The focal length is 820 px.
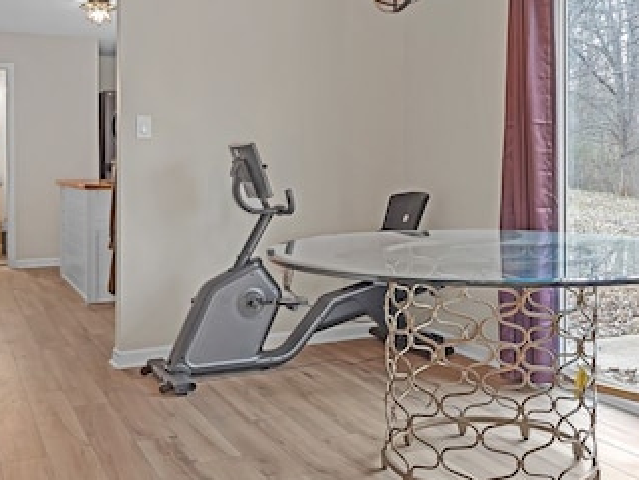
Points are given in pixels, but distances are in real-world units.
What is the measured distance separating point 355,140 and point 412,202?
69 cm

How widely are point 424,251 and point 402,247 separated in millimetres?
139

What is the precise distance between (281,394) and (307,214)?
1290 mm

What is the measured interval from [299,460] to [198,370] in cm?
110

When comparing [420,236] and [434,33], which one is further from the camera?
[434,33]

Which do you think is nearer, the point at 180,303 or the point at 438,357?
the point at 438,357

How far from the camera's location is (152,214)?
438 centimetres

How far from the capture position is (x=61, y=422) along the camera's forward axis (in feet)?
11.3

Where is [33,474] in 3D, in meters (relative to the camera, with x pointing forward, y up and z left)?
(2.87, -0.78, 0.95)

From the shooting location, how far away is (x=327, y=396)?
12.2ft

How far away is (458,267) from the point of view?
2.30 m

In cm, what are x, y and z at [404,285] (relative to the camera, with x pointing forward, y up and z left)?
(221, -12, -23)

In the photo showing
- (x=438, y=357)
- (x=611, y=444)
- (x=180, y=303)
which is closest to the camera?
(x=438, y=357)

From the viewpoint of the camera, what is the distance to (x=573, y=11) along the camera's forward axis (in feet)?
12.2

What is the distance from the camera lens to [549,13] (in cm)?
366

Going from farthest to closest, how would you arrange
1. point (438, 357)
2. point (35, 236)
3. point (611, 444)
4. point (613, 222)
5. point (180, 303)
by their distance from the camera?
point (35, 236) > point (180, 303) > point (613, 222) > point (611, 444) > point (438, 357)

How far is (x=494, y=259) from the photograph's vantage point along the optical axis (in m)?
2.47

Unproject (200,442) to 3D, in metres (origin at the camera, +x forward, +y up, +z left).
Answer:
(3.15, -0.75, 0.44)

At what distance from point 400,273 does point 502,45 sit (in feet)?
7.40

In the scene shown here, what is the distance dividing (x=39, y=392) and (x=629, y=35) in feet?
10.1

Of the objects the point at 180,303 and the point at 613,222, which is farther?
the point at 180,303

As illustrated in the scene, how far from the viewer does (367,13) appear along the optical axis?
189 inches

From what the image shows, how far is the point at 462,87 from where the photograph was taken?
174 inches
